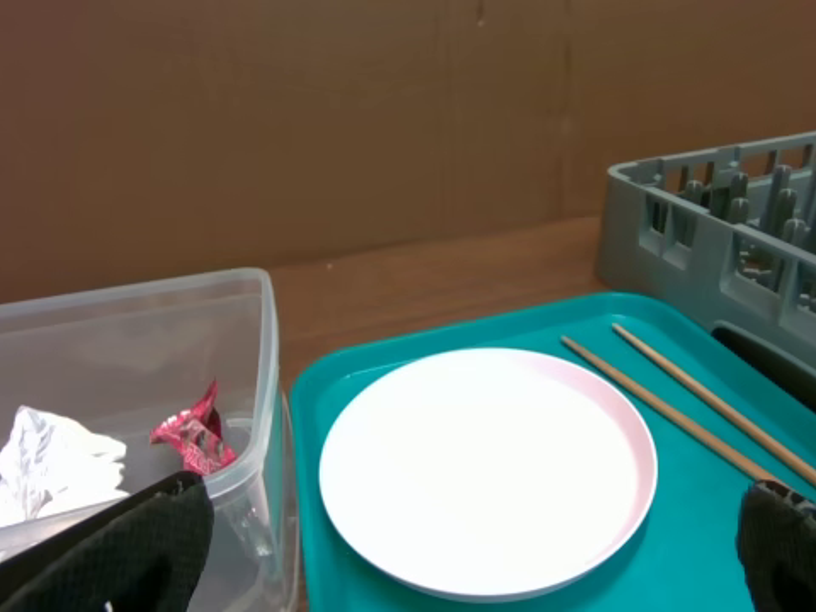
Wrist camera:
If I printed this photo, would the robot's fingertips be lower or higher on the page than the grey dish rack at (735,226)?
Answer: lower
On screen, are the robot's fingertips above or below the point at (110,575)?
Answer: above
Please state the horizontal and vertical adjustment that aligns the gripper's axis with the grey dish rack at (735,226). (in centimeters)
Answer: 17.8 centimeters right, then 4.5 centimeters down
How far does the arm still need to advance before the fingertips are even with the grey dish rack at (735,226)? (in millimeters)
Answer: 297 millimeters
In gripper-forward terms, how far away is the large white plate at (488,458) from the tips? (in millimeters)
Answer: 182 millimeters
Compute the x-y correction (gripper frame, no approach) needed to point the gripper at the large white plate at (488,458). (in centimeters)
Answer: 0.7 centimeters right, then 15.0 centimeters down
